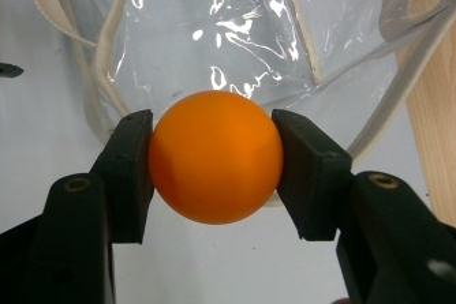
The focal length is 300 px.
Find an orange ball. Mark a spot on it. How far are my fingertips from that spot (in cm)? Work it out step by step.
Where the fingertips would meet: pixel (214, 157), depth: about 11.2 cm
Orange ball: pixel (216, 153), depth: about 8.6 cm
Forward = object depth - fingertip depth = 8.6 - 11.2 = -2.6 cm
Right of the fingertips: about -0.1 cm
Down from the fingertips: about -0.3 cm
Total distance = sqrt(forward^2 + right^2 + down^2) = sqrt((-2.6)^2 + (-0.1)^2 + (-0.3)^2) = 2.6 cm
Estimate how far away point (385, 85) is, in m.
0.335
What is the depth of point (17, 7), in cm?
33.5
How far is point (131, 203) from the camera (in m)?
0.079
